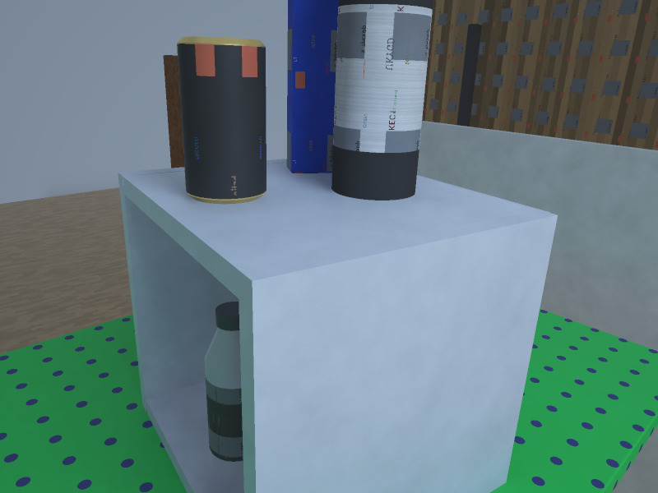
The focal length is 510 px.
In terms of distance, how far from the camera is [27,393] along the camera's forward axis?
1.970 feet

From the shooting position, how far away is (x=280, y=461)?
1.038 ft

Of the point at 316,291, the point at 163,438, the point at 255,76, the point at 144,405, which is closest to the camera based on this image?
the point at 316,291

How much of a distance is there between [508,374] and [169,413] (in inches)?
13.75

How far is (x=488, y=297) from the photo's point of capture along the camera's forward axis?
0.39 m

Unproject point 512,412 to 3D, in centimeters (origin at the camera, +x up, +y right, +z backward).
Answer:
(-15.0, 16.6, -46.3)

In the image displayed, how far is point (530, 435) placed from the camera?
1.844ft

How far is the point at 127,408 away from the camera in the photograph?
0.58 meters

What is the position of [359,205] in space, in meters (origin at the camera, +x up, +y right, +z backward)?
(0.034, 0.024, -0.416)

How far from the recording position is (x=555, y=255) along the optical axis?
3.149 ft

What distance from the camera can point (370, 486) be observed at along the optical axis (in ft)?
1.24

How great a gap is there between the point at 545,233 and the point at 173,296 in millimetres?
373

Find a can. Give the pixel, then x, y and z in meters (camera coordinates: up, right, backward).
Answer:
[223, 117], at (0.095, -0.078, -0.378)

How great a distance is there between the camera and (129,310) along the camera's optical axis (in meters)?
2.58

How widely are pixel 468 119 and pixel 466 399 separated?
7.909ft

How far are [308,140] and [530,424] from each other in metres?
0.40

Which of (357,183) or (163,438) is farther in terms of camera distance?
(163,438)

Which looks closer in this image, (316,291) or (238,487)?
(316,291)
